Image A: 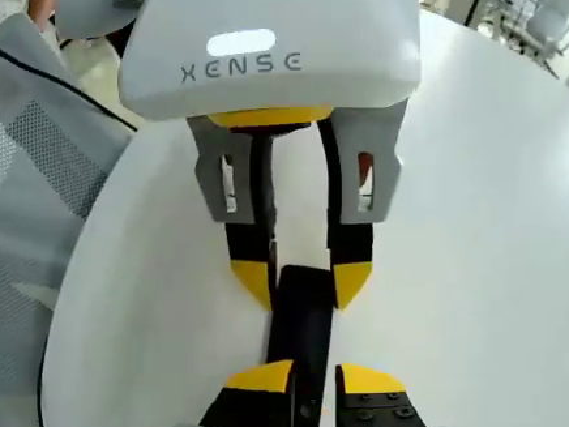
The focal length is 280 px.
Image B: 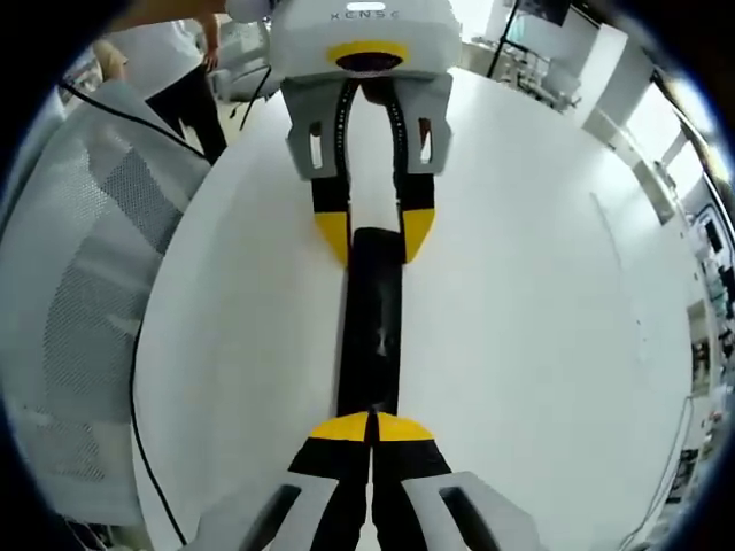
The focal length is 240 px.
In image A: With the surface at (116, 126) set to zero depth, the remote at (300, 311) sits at -9.3cm.
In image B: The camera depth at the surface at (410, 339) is 16.5cm.
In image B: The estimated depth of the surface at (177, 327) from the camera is 15.6cm.
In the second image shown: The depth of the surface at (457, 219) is 20.3cm.
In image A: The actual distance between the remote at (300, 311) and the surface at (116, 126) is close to 26.6cm.
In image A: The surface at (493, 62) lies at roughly 35.2cm from the camera.
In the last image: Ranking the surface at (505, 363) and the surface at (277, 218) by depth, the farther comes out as the surface at (277, 218).
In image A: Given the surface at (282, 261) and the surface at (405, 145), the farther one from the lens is the surface at (405, 145).
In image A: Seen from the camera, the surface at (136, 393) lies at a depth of 14.6cm.
